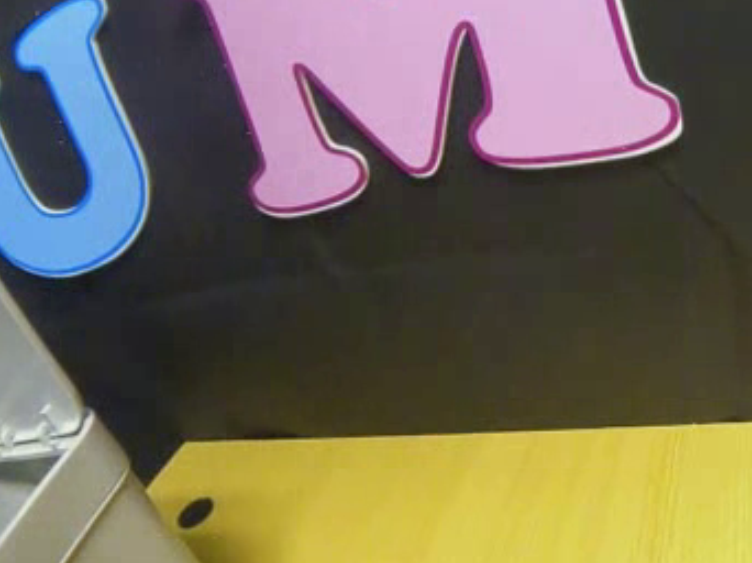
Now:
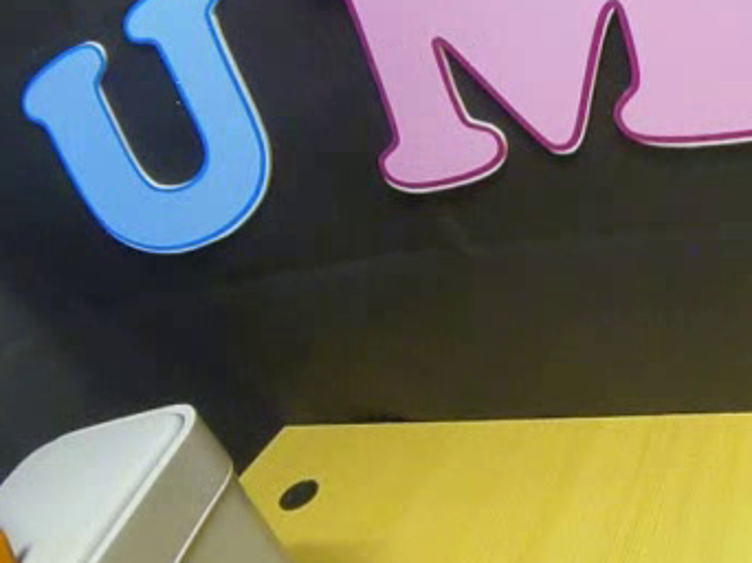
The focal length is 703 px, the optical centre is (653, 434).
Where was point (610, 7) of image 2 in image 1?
[462, 28]
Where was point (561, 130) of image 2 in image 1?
[419, 154]
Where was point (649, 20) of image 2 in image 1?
[501, 41]
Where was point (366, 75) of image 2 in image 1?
[233, 102]
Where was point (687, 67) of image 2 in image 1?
[538, 87]
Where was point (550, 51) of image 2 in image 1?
[405, 75]
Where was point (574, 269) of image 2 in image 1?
[441, 289]
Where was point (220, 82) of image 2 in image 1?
[102, 109]
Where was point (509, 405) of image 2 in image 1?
[390, 422]
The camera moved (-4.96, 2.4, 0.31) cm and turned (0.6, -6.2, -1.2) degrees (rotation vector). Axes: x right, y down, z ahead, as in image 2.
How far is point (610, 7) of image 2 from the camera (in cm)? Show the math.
Same point in image 1: (462, 28)
Lens distortion: too large to triangulate
Depth ≈ 40.5 cm
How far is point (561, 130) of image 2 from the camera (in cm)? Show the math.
Same point in image 1: (419, 154)
Lens distortion: too large to triangulate
Depth ≈ 49.2 cm
